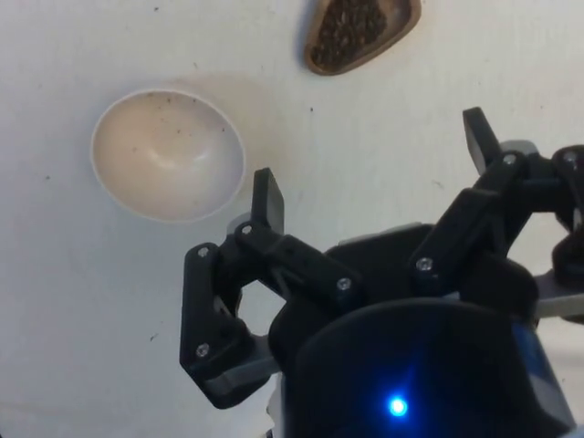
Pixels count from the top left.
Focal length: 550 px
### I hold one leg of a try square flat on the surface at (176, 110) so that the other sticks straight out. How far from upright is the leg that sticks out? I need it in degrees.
Around 5 degrees

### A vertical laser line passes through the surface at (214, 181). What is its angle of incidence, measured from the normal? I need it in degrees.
Around 62 degrees

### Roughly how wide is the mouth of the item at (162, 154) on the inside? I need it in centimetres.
Around 11 centimetres

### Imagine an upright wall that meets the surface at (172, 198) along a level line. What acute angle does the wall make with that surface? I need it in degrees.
Around 26 degrees

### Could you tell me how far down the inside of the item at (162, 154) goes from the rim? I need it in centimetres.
Around 5 centimetres

